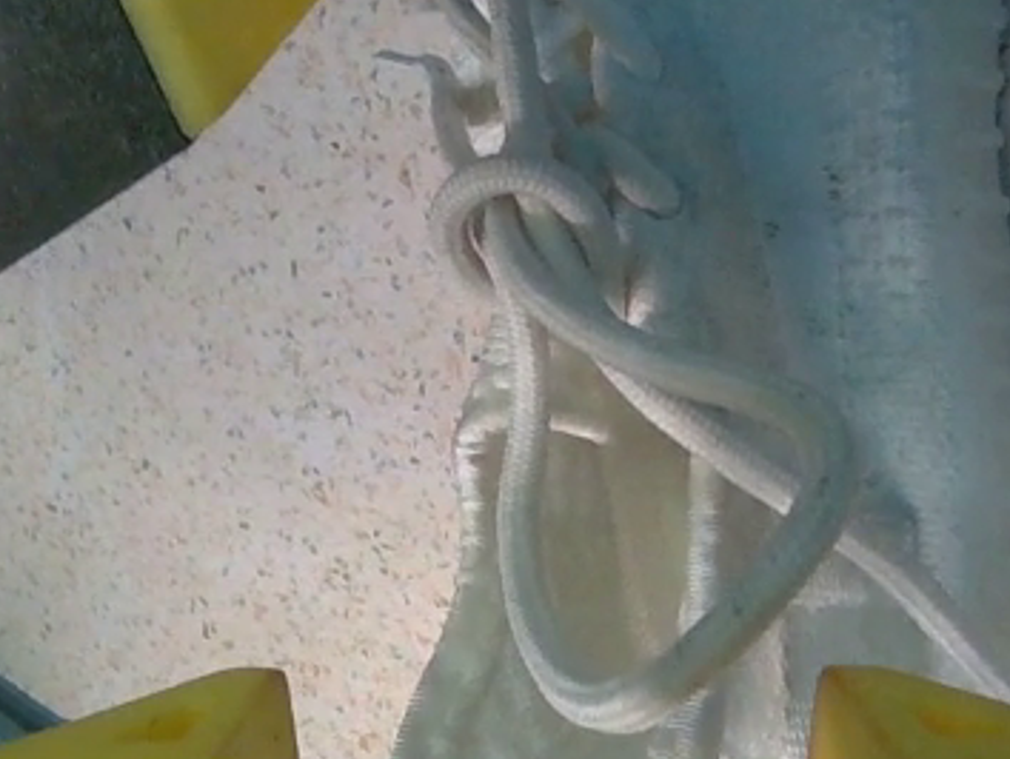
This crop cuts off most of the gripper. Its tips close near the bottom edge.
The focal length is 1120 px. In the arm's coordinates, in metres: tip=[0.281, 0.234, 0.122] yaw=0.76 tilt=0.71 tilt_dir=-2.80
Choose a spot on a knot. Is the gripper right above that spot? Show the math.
Knot: pixel (509, 215)
Spot straight below the gripper: (758, 576)
Gap right in the picture ≈ -0.036 m
Gap up in the picture ≈ 0.037 m
Picture right, in the arm's axes = (cos(yaw), sin(yaw)) = (cos(0.76), sin(0.76)) = (0.725, 0.689)
Picture up, in the arm's axes = (-sin(yaw), cos(yaw)) = (-0.689, 0.725)
Move = gap right · picture right + gap up · picture up = -0.036 · (0.725, 0.689) + 0.037 · (-0.689, 0.725) = (-0.052, 0.002) m
Target = tip + move = (0.281, 0.234) + (-0.052, 0.002) = (0.229, 0.236) m
Length of the move = √((-0.052)² + 0.002²) = 0.052 m
Lined up (within 0.02 m)? 0.052 ≥ 0.02, so no
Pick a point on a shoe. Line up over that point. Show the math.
Shoe: pixel (874, 129)
Spot straight below the gripper: (758, 576)
Gap right in the picture ≈ -0.008 m (measured in the arm's xy plane; from this camera angle, the point appears right of the landing spot)
Gap up in the picture ≈ 0.046 m
Picture right, in the arm's axes = (cos(yaw), sin(yaw)) = (cos(0.76), sin(0.76)) = (0.725, 0.689)
Picture up, in the arm's axes = (-sin(yaw), cos(yaw)) = (-0.689, 0.725)
Move = gap right · picture right + gap up · picture up = -0.008 · (0.725, 0.689) + 0.046 · (-0.689, 0.725) = (-0.037, 0.028) m
Target = tip + move = (0.281, 0.234) + (-0.037, 0.028) = (0.244, 0.262) m
Length of the move = √((-0.037)² + 0.028²) = 0.046 m
Already lined up (within 0.02 m)? 0.046 ≥ 0.02, so no
